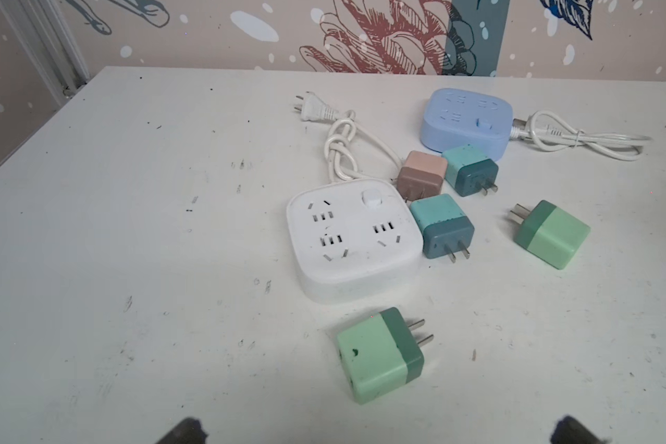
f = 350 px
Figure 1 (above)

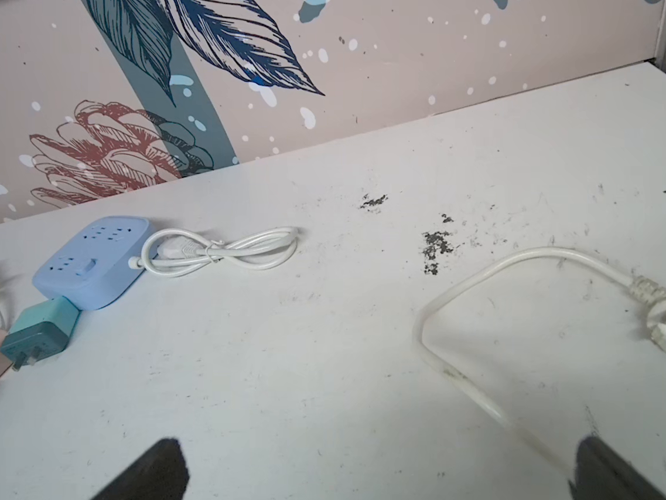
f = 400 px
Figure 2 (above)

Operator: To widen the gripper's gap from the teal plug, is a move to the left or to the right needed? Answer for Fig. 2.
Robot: right
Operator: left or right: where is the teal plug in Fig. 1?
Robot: right
